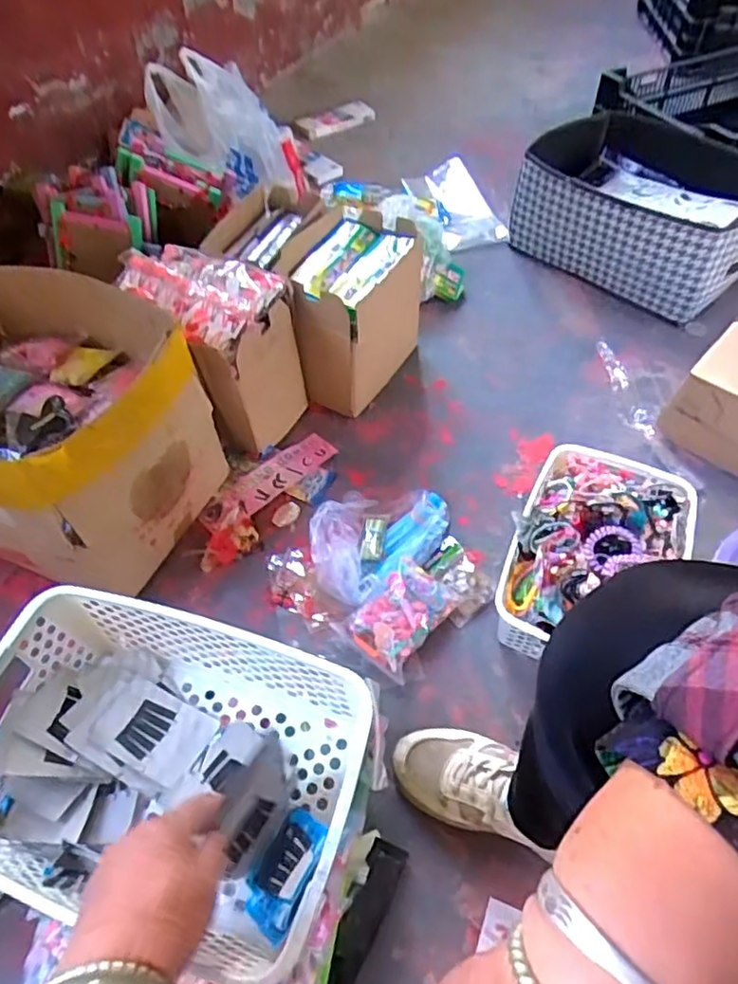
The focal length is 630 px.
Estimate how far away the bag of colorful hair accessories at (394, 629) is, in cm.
80.2
